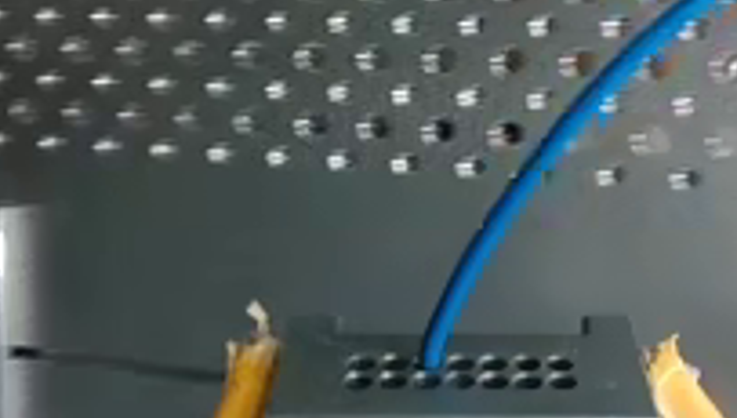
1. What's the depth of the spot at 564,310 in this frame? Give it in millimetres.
302
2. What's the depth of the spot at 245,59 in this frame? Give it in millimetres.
332
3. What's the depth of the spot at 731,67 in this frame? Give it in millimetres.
281
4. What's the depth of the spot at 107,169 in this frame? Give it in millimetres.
353
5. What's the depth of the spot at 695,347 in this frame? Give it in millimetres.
290
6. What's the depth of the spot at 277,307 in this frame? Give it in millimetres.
335
